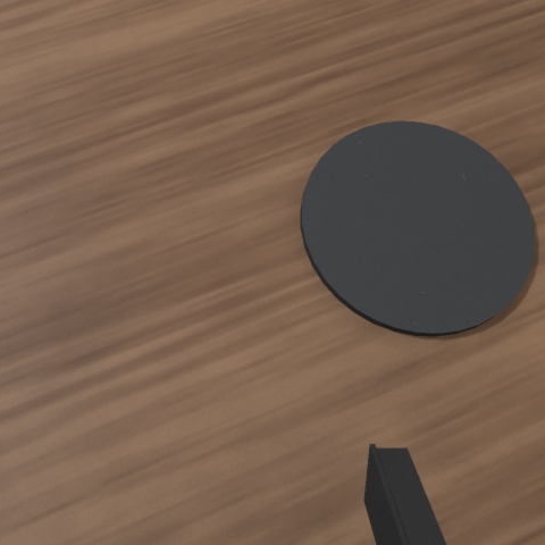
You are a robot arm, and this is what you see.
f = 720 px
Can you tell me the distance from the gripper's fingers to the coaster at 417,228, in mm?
The coaster sits 175mm from the gripper's fingertips.
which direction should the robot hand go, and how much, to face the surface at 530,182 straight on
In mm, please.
The in-plane displacement between the gripper axis and the surface at 530,182 amounts to 144mm to the right and 12mm up.
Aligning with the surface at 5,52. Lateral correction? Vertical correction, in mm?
The alignment correction needed for the surface at 5,52 in the tool frame is 74mm to the left and 60mm up.
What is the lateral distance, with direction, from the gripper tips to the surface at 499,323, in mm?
Lining my fingers up with the surface at 499,323 takes a sideways move of 121mm to the right.
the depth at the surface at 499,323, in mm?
The estimated depth of the surface at 499,323 from the camera is 270mm.
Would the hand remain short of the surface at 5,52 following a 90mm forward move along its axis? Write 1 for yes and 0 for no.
1
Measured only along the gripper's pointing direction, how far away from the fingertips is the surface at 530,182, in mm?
The axial distance from the jaws to the surface at 530,182 is 170mm.
